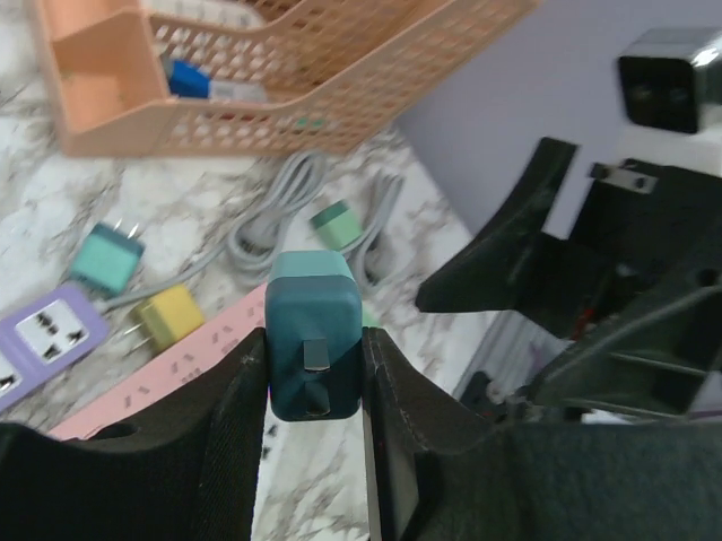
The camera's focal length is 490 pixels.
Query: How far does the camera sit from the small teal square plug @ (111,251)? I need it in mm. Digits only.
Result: 377
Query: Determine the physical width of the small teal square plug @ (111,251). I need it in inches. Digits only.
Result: 1.6
